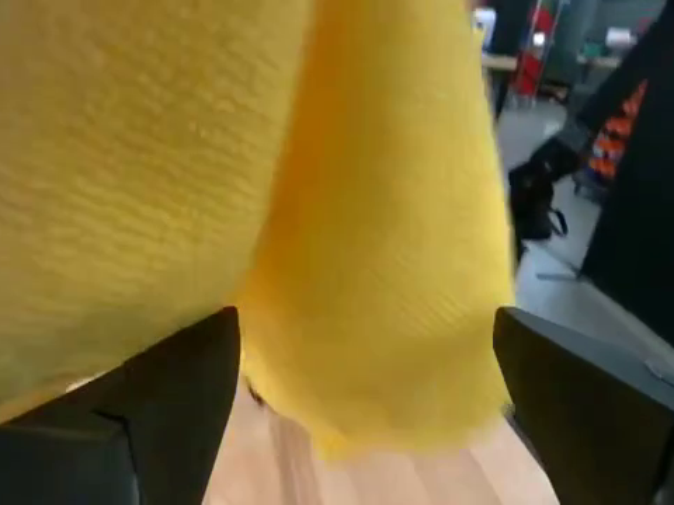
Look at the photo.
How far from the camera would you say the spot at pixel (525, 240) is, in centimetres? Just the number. 69.4
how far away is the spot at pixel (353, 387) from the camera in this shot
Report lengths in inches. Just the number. 4.8
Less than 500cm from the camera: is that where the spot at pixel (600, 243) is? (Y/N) Y.
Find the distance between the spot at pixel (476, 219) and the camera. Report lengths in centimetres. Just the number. 11.2
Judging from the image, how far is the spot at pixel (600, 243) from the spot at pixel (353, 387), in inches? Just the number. 101.1
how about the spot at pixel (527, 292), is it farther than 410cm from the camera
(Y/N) N.
